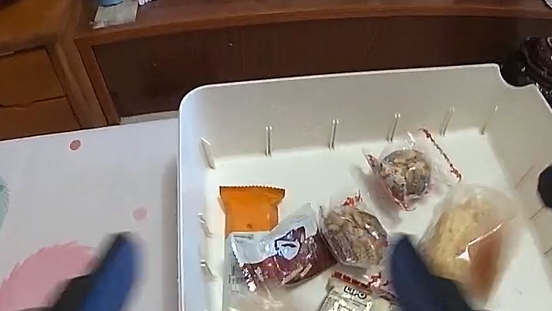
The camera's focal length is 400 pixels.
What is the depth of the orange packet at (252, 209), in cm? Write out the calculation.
Real span ~ 4.2 cm
Opposite edges: (224, 211), (277, 209)
Span in pixels = sqrt((277 - 224)**2 + (211 - 209)**2) = 53 px
Distance from the camera = focal length * real span / span in pixels = 400 * 4.2 / 53 = 31.7 cm
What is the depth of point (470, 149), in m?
0.366
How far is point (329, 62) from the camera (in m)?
1.229
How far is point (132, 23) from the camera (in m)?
1.050
